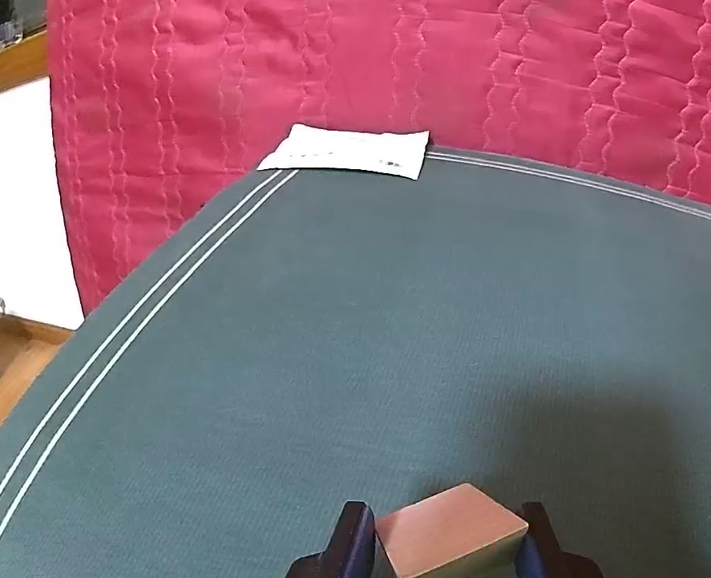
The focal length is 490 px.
* **proximity winner the green mat at pixel <301, 345> vs the tan wooden block at pixel <451, 543>:** The tan wooden block
* **proximity winner the spot at pixel <592, 38> vs the spot at pixel <79, 431>:** The spot at pixel <79, 431>
* **proximity winner the quilted red bedspread at pixel <526, 0> vs the spot at pixel <656, 541>:** The spot at pixel <656, 541>
* **proximity winner the spot at pixel <591, 544> vs the spot at pixel <693, 84>:** The spot at pixel <591, 544>
* **proximity winner the spot at pixel <102, 168> vs the white paper sheet at pixel <349, 152>:** The white paper sheet at pixel <349, 152>
* **the tan wooden block at pixel <451, 543>–the green mat at pixel <301, 345> distance:** 15.4 cm
